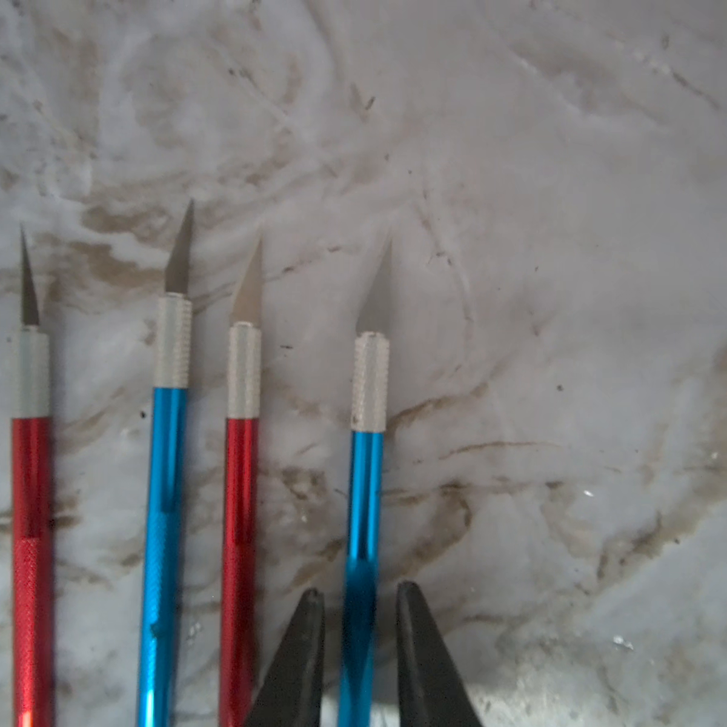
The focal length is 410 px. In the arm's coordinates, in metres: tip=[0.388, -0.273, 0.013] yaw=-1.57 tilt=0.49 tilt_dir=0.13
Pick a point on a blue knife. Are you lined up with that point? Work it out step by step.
Blue knife: pixel (369, 479)
Going straight down, the gripper lands at: (353, 608)
Offset right in the picture ≈ 0.003 m
Offset up in the picture ≈ 0.028 m
Picture right, in the arm's axes = (cos(yaw), sin(yaw)) = (cos(-1.57), sin(-1.57)) = (0.001, -1.000)
Picture up, in the arm's axes = (-sin(yaw), cos(yaw)) = (1.000, 0.001)
Move = offset right × picture right + offset up × picture up = 0.003 × (0.001, -1.000) + 0.028 × (1.000, 0.001) = (0.028, -0.003) m
Goal = tip + move = (0.388, -0.273) + (0.028, -0.003) = (0.416, -0.276) m
Length of the move = √(0.028² + (-0.003)²) = 0.028 m
Lined up (within 0.02 m)? 0.028 ≥ 0.02, so no
